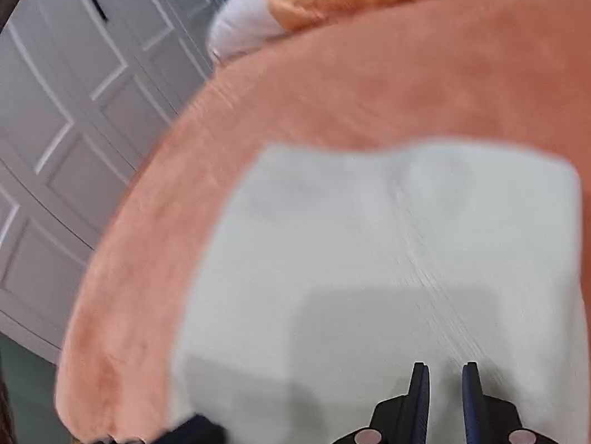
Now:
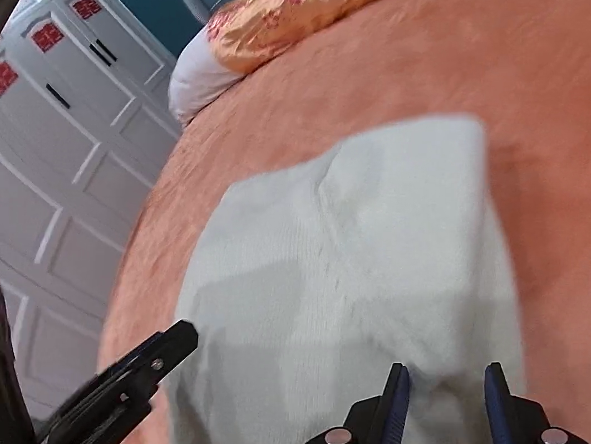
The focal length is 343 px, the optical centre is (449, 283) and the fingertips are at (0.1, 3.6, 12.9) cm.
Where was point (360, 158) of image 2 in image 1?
[446, 172]
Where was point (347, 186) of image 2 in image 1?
[430, 200]
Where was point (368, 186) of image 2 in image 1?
[453, 207]
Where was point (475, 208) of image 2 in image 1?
[569, 265]
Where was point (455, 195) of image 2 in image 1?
[554, 246]
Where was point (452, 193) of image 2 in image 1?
[551, 243]
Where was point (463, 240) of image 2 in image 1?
[562, 298]
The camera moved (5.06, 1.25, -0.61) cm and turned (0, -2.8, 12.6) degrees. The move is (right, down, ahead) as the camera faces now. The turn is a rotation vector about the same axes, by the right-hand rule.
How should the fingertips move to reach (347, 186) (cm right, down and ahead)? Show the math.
In image 1: (430, 200)
Lens distortion: too large to triangulate
Depth ≈ 19.7 cm
Right of the camera ≈ -6.2 cm
Down from the camera ≈ -5.9 cm
Offset = (right, down, depth) − fingertips = (-6.2, -5.9, 19.7) − (0.1, 3.6, 12.9) = (-6.3, -9.5, 6.8) cm
Is that point where the fingertips would close? no
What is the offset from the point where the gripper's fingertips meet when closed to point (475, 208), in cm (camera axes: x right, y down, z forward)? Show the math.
In image 1: (569, 265)
Lens distortion: small
With the camera's turn undone = (569, 265) rotated by (0, 2.8, -12.6) degrees = (581, 237)
Parallax in x = 581 − 475 = 106 px
Pixels from centre = 581 − 449 = 132 px
Depth = (focal length × move right − pixels from centre × move ahead) / parallax = (343 × 5.06 − 132 × (-0.61)) / 106 = (1735.58 − (-80.52)) / 106 = 1816.1 / 106 = 17.1 cm
Right of the camera = (x − centre x) × depth / focal length = (475 − 449) × 17.1 / 343 = 1.3 cm
Down from the camera = (y − centre y) × depth / focal length = (208 − 283) × 17.1 / 343 = -3.7 cm
Offset = (right, down, depth) − fingertips = (1.3, -3.7, 17.1) − (0.1, 3.6, 12.9) = (1.2, -7.3, 4.2) cm
Is that point where the fingertips would close? no
